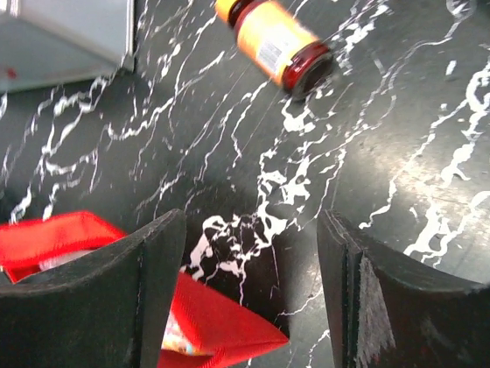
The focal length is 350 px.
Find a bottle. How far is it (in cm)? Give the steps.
Position in the image: (289, 53)
Edge pixels: (252, 59), (290, 15)
Span in the image = √((290 − 252)² + (59 − 15)²) = 58 px
Real span ≈ 4.0 cm
Distance from the camera = focal length × real span ÷ span in the image = 350 × 4.0 ÷ 58 = 24.1 cm
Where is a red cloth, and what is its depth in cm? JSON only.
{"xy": [18, 244], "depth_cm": 20.6}
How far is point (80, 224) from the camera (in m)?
0.204
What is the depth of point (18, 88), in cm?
37.3
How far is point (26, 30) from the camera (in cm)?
24.2
